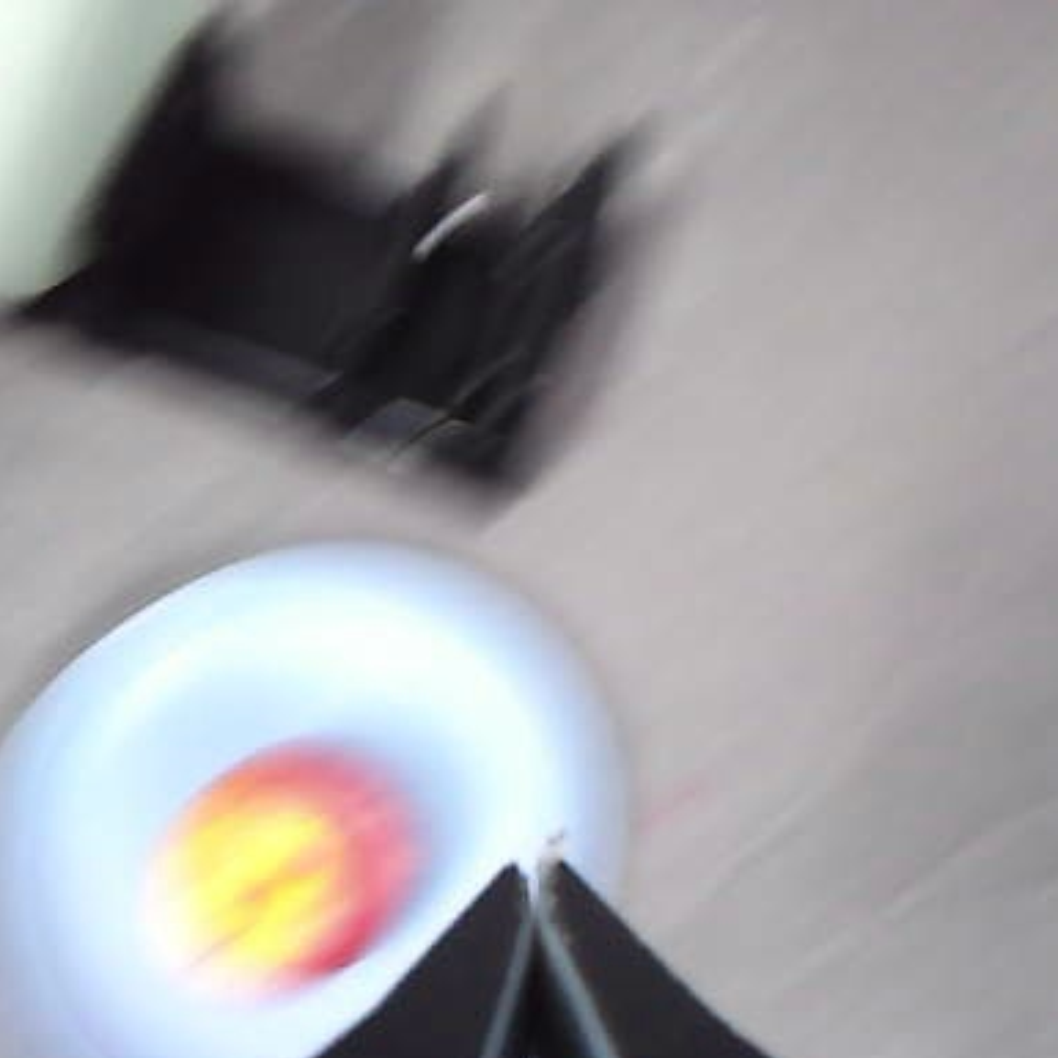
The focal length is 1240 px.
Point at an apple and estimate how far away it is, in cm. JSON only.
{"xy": [278, 867], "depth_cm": 36.9}
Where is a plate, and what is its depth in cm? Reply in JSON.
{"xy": [56, 856], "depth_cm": 42.5}
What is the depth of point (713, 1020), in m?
0.096
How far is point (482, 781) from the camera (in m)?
0.447
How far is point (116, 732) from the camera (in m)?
0.440
